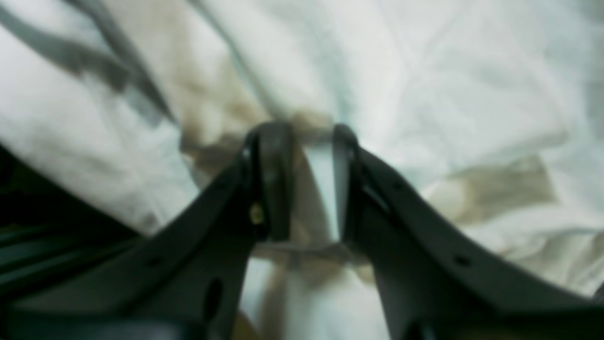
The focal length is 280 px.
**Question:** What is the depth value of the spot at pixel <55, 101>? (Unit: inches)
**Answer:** 4.7

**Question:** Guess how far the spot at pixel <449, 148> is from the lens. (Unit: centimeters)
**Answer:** 11.0

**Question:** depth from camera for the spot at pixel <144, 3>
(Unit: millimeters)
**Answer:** 108

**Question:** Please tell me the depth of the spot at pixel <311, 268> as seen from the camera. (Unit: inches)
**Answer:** 4.6

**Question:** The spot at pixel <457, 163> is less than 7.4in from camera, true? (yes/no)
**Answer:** yes

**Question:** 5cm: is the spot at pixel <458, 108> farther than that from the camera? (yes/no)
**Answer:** yes

